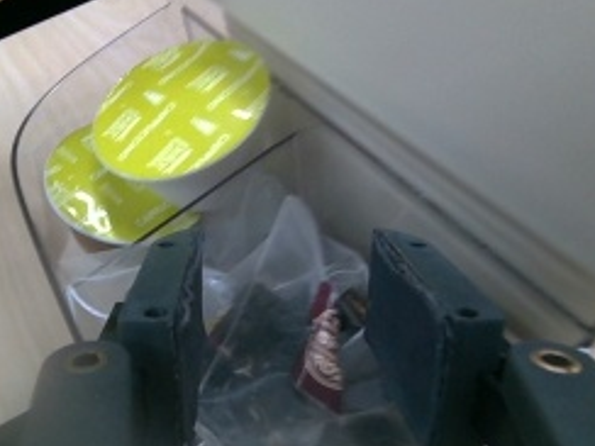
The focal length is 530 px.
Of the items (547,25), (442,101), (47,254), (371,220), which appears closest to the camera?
(547,25)

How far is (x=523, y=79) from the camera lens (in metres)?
0.08

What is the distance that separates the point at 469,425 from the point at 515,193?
1.54 inches

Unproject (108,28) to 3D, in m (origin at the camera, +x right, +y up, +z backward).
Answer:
(-0.156, 0.161, -0.428)

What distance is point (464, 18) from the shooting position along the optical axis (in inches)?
3.50

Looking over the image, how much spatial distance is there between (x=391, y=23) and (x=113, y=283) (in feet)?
0.28

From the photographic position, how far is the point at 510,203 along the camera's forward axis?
9.5cm

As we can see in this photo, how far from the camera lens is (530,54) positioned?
82 millimetres

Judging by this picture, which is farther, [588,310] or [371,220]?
[371,220]

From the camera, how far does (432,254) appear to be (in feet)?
0.31

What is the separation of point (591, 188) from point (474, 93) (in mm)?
24

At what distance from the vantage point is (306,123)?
144 millimetres

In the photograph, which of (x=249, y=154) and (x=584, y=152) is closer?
(x=584, y=152)

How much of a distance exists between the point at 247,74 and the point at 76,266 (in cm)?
7.1

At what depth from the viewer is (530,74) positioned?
8.3cm

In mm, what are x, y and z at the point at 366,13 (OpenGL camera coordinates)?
(13, 41, -108)

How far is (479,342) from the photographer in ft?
0.25
